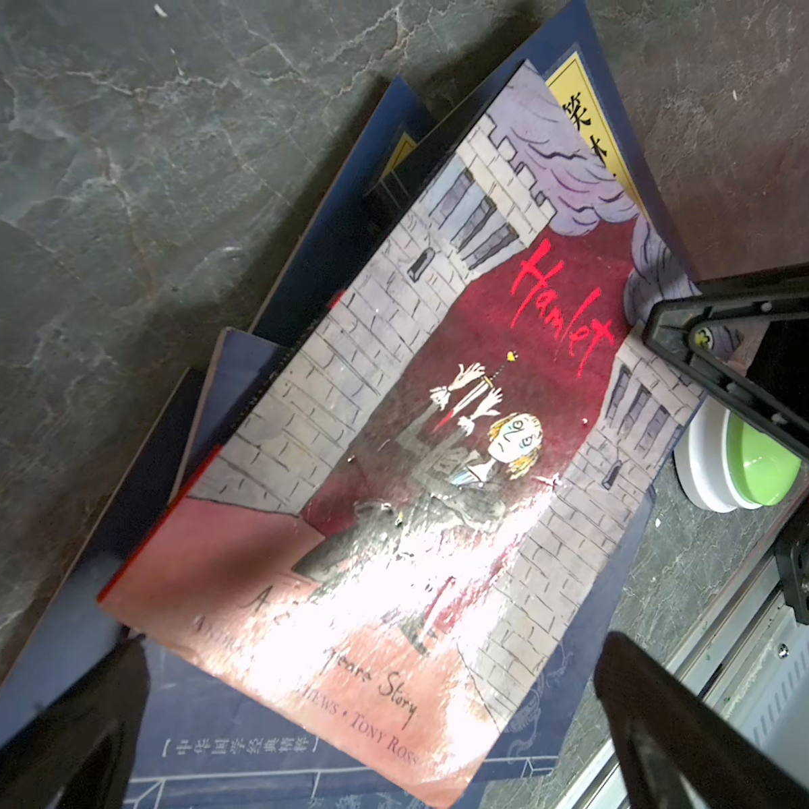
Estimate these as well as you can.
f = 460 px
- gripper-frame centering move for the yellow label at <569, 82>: 8.3cm to the right, then 11.4cm up.
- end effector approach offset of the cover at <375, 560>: 4.3cm.
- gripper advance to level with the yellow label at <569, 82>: 16.5cm.
